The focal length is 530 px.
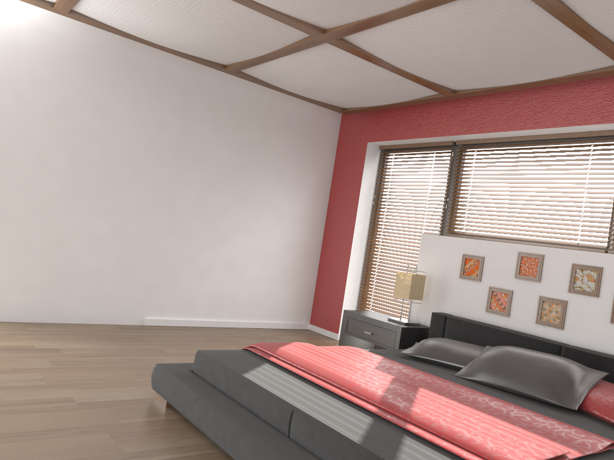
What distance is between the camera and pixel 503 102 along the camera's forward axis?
4.35 m

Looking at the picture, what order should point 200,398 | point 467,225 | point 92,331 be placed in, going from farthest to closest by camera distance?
1. point 467,225
2. point 92,331
3. point 200,398

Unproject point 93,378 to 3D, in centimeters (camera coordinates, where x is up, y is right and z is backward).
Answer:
(-87, -125, -310)

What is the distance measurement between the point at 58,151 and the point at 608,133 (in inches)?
165

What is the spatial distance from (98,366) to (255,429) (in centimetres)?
160

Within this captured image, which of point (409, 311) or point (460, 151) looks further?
point (460, 151)

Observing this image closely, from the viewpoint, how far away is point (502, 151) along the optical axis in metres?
4.58

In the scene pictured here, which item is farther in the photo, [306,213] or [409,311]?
[306,213]

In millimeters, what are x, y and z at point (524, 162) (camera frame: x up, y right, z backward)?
(547, 1769, -4315)

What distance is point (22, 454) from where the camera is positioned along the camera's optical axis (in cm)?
206

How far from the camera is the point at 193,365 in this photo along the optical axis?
9.50 ft

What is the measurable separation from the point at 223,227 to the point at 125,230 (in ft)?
3.15

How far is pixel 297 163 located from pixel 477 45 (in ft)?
8.93

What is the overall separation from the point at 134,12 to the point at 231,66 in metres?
1.09

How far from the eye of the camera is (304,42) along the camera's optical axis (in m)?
3.74

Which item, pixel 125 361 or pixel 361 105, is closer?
pixel 125 361

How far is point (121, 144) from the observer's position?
4571 millimetres

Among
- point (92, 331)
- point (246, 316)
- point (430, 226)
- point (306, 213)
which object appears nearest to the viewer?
point (92, 331)

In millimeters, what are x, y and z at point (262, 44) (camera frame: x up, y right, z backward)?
(1358, -322, -3890)

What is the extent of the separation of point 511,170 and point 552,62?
46.3 inches

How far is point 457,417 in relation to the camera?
7.19 ft

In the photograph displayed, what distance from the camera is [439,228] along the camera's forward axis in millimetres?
5004

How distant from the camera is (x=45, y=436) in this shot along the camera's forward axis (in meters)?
2.25
